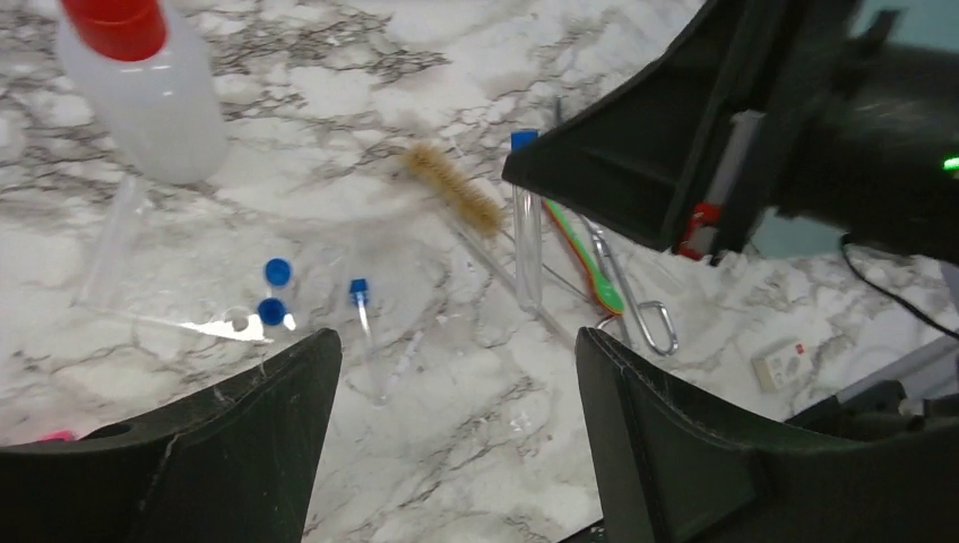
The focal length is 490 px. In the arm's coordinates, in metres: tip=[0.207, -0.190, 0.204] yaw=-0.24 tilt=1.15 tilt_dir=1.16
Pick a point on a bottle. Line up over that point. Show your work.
Bottle: at (131, 50)
Going straight down, the gripper lands at: (367, 374)
Error right in the picture ≈ -0.121 m
Error up in the picture ≈ 0.124 m
Picture right, in the arm's axes = (cos(yaw), sin(yaw)) = (cos(-0.24), sin(-0.24)) = (0.971, -0.238)
Picture up, in the arm's axes = (-sin(yaw), cos(yaw)) = (0.238, 0.971)
Move = error right · picture right + error up · picture up = -0.121 · (0.971, -0.238) + 0.124 · (0.238, 0.971) = (-0.088, 0.149) m
Goal = tip + move = (0.207, -0.190) + (-0.088, 0.149) = (0.119, -0.041) m
Length of the move = √((-0.088)² + 0.149²) = 0.173 m
Lined up already (within 0.02 m)? 0.173 ≥ 0.02, so no
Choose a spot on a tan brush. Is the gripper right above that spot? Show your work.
Tan brush: at (474, 206)
Going straight down, the gripper lands at: (367, 374)
Error right in the picture ≈ 0.074 m
Error up in the picture ≈ 0.126 m
Picture right, in the arm's axes = (cos(yaw), sin(yaw)) = (cos(-0.24), sin(-0.24)) = (0.971, -0.238)
Picture up, in the arm's axes = (-sin(yaw), cos(yaw)) = (0.238, 0.971)
Move = error right · picture right + error up · picture up = 0.074 · (0.971, -0.238) + 0.126 · (0.238, 0.971) = (0.102, 0.105) m
Goal = tip + move = (0.207, -0.190) + (0.102, 0.105) = (0.309, -0.085) m
Length of the move = √(0.102² + 0.105²) = 0.146 m
Lined up (within 0.02 m)? 0.146 ≥ 0.02, so no
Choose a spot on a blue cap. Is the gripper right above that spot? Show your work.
Blue cap: at (270, 310)
Going straight down, the gripper lands at: (367, 374)
Error right in the picture ≈ -0.058 m
Error up in the picture ≈ 0.024 m
Picture right, in the arm's axes = (cos(yaw), sin(yaw)) = (cos(-0.24), sin(-0.24)) = (0.971, -0.238)
Picture up, in the arm's axes = (-sin(yaw), cos(yaw)) = (0.238, 0.971)
Move = error right · picture right + error up · picture up = -0.058 · (0.971, -0.238) + 0.024 · (0.238, 0.971) = (-0.051, 0.037) m
Goal = tip + move = (0.207, -0.190) + (-0.051, 0.037) = (0.156, -0.153) m
Length of the move = √((-0.051)² + 0.037²) = 0.063 m
Lined up (within 0.02 m)? 0.063 ≥ 0.02, so no
